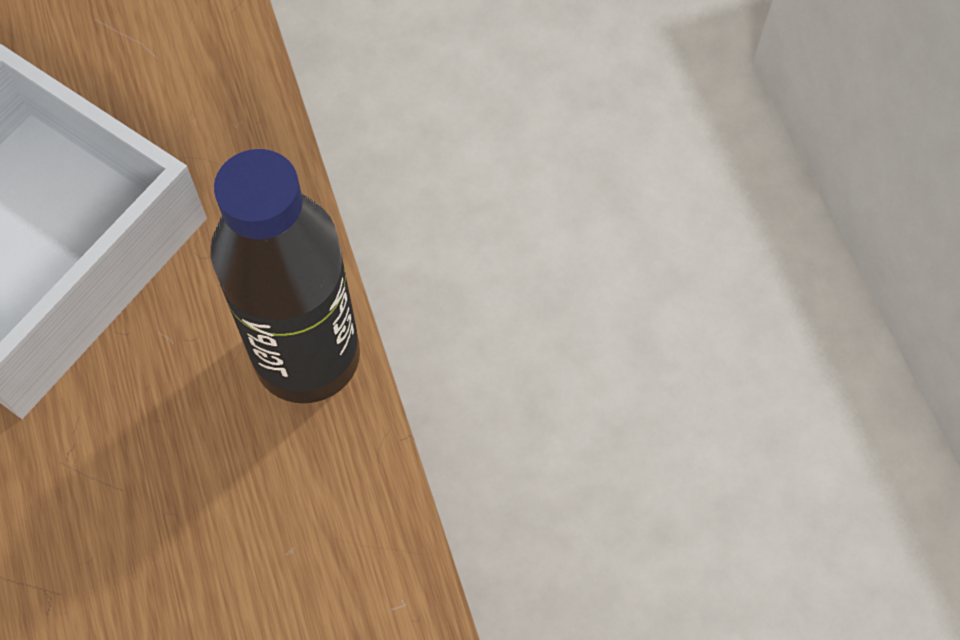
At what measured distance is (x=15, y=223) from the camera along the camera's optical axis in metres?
0.614

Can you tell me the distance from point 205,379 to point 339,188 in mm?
1079

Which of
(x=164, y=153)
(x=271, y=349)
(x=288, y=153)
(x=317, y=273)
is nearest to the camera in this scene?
(x=317, y=273)

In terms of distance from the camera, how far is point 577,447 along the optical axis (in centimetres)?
149.5

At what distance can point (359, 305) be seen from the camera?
1.966ft

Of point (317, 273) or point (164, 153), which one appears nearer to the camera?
point (317, 273)

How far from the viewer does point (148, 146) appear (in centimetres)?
57.9

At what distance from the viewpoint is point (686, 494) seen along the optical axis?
1471mm

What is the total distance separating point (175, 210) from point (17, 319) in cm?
9.0

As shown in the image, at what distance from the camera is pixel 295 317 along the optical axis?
0.498 metres

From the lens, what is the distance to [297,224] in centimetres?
46.7

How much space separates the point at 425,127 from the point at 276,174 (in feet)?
4.085

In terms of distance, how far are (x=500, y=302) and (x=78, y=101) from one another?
1010 mm

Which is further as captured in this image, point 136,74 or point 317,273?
point 136,74

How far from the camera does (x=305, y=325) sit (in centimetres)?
50.7

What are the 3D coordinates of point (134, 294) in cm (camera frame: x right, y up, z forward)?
(-16.3, 1.2, 59.9)

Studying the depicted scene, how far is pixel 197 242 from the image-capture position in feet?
2.012

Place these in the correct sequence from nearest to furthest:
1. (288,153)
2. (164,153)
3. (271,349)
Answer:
(271,349) < (164,153) < (288,153)

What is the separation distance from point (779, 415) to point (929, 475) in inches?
7.21

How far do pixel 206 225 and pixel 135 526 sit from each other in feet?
0.495

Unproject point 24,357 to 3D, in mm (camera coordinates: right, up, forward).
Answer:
(-196, -16, 548)

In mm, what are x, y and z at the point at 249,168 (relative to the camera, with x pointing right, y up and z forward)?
(-82, 54, 455)

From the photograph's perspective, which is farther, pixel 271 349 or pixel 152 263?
pixel 152 263
